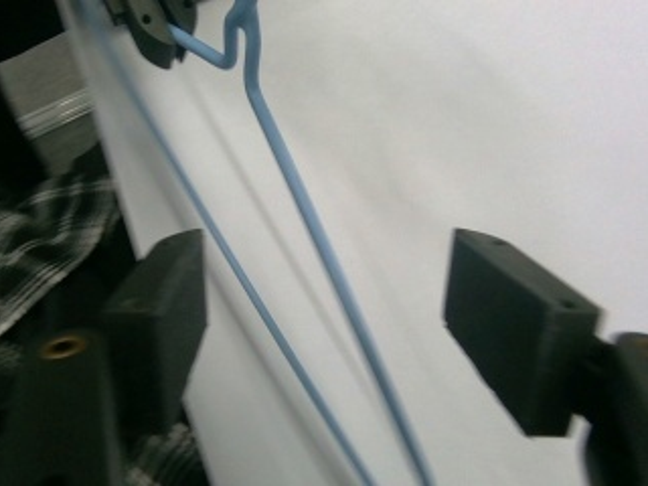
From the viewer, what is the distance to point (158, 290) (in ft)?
0.242

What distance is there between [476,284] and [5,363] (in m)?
0.280

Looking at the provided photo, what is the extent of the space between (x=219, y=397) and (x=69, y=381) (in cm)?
18.1

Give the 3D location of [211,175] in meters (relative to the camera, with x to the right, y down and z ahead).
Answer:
(-0.075, -0.045, 0.286)

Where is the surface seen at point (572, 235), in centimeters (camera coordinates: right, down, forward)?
(13.5, -0.4, 25.3)

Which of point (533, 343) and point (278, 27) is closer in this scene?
point (533, 343)

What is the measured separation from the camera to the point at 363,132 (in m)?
0.292

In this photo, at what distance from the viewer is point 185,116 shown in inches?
12.11

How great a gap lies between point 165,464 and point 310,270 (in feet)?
0.439

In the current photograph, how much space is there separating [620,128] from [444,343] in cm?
17.4

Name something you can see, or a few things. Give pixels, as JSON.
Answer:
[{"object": "hanger", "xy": [304, 233]}]

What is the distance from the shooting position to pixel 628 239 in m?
0.250

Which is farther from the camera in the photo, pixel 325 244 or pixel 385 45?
pixel 385 45

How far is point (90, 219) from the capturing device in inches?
13.43

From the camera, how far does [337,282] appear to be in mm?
250

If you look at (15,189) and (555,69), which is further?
(15,189)

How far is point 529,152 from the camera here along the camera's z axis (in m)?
0.277

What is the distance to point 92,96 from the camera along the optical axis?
0.324 metres
